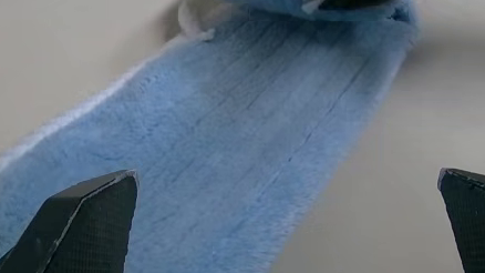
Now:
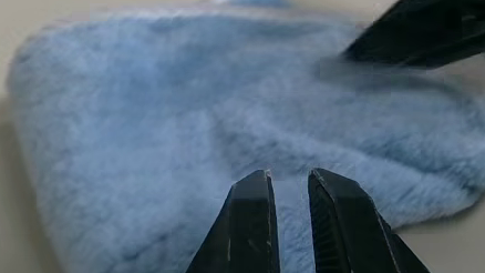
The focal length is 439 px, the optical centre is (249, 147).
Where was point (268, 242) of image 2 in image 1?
on the gripper
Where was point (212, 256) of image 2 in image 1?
on the gripper
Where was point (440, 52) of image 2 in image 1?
moved
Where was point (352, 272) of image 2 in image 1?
on the gripper
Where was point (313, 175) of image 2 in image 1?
on the gripper
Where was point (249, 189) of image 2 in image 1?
on the gripper
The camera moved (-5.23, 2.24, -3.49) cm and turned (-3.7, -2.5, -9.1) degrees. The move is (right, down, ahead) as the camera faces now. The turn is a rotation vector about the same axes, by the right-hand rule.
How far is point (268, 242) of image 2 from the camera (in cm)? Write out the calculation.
Match in image 1: it moves with the camera, so can't triangulate
Depth ≈ 6.8 cm
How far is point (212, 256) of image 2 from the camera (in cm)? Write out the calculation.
Match in image 1: it moves with the camera, so can't triangulate
Depth ≈ 6.7 cm
